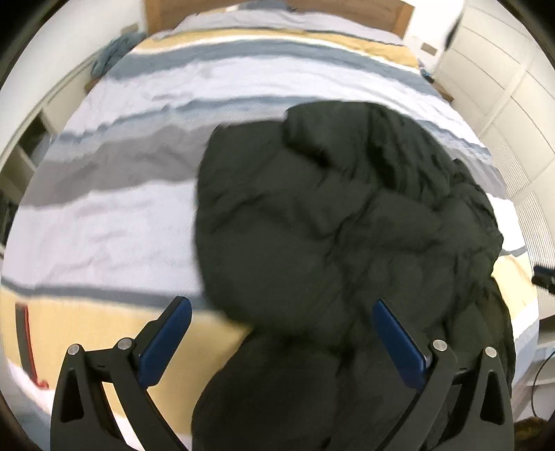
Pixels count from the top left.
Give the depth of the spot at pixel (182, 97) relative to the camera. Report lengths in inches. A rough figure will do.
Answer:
16 in
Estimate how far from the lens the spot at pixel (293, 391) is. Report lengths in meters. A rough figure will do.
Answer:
0.16 m
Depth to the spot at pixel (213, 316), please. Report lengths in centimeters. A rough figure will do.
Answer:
23 cm
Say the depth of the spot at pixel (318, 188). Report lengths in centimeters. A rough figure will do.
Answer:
22 cm
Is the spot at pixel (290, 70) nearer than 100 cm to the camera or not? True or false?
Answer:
true
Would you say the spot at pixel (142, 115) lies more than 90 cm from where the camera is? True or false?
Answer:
false
